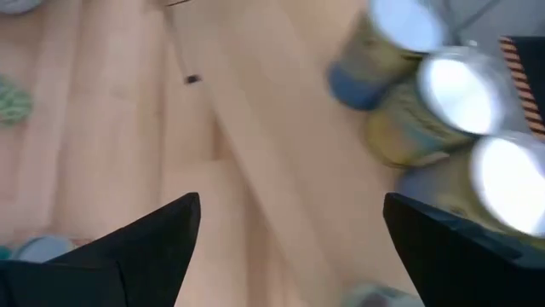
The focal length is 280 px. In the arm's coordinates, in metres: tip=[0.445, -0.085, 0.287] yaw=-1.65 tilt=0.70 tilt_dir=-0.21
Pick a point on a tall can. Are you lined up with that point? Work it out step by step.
Tall can: at (402, 32)
Going straight down, the gripper lands at: (254, 236)
Offset right in the picture ≈ 0.091 m
Offset up in the picture ≈ 0.134 m
Picture right, in the arm's axes = (cos(yaw), sin(yaw)) = (cos(-1.65), sin(-1.65)) = (-0.079, -0.997)
Picture up, in the arm's axes = (-sin(yaw), cos(yaw)) = (0.997, -0.079)
Move = offset right × picture right + offset up × picture up = 0.091 × (-0.079, -0.997) + 0.134 × (0.997, -0.079) = (0.126, -0.101) m
New position = tip + move = (0.445, -0.085) + (0.126, -0.101) = (0.571, -0.186) m
Length of the move = √(0.126² + (-0.101)²) = 0.161 m
Lined up (within 0.02 m)? 0.161 ≥ 0.02, so no
